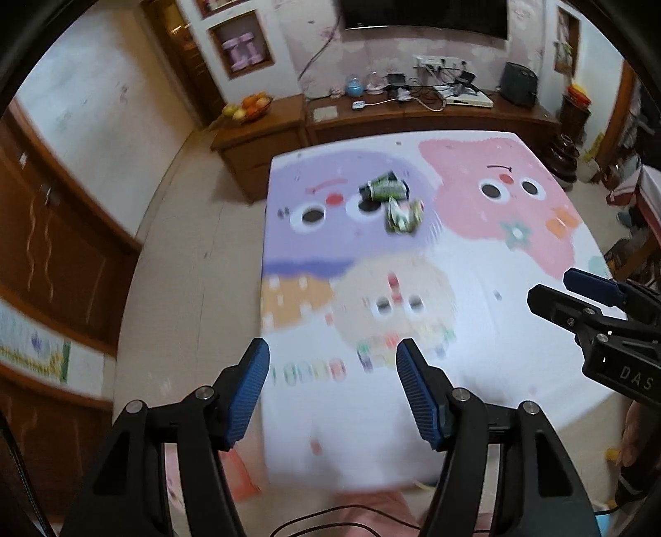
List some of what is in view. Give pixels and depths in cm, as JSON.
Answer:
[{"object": "play mat", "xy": [475, 331], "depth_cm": 29.0}, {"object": "low wooden cabinet", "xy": [413, 120], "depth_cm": 110.7}, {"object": "fruit bowl", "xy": [248, 108], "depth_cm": 102.5}]

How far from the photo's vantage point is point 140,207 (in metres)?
1.620

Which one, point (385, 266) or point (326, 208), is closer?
point (385, 266)

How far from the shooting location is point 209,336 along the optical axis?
3.651 ft

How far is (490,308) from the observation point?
11.72 inches

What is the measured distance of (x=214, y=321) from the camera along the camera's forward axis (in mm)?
1146

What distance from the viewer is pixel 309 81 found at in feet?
3.990

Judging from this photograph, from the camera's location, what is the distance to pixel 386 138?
1.674 feet

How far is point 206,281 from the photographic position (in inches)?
49.86

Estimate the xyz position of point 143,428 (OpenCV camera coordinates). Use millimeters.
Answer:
(-57, 45, 52)

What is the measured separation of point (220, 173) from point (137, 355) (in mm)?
1441

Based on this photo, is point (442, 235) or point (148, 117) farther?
point (148, 117)

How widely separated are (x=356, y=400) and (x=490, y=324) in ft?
0.664

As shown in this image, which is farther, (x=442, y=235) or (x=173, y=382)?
(x=173, y=382)

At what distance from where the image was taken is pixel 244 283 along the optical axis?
3.955 feet

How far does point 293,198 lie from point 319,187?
54mm

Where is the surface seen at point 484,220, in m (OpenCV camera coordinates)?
(0.262, -0.099, 0.362)

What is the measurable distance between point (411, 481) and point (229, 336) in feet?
3.395
